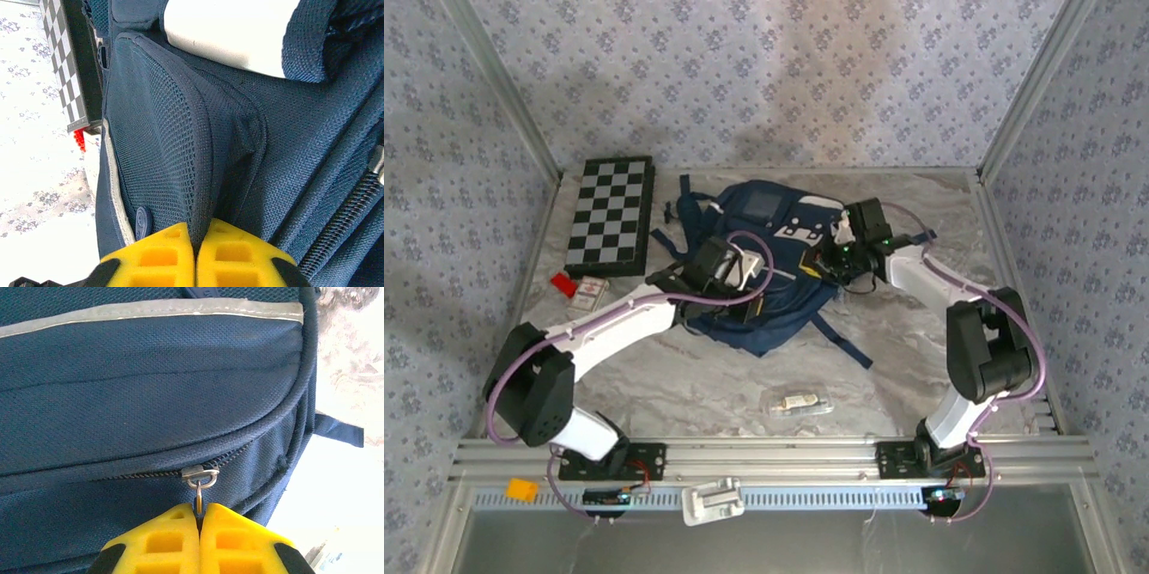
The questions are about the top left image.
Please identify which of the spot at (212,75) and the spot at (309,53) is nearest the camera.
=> The spot at (309,53)
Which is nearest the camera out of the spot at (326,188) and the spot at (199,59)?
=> The spot at (326,188)
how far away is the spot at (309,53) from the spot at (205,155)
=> 1.7 in
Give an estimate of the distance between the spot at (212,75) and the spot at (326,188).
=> 2.6 in
